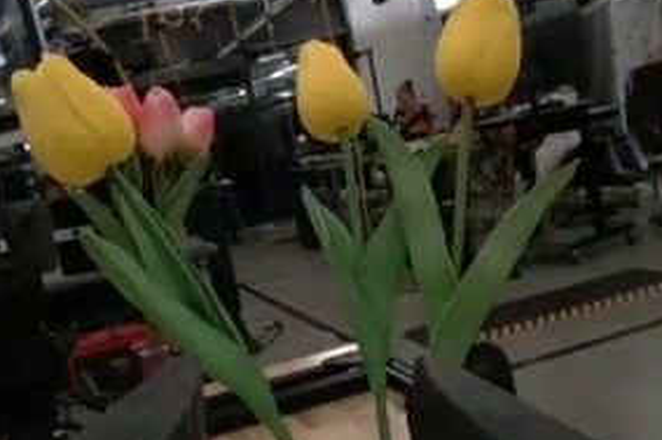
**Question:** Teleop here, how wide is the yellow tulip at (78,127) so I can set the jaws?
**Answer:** Roughly 1.6 inches.

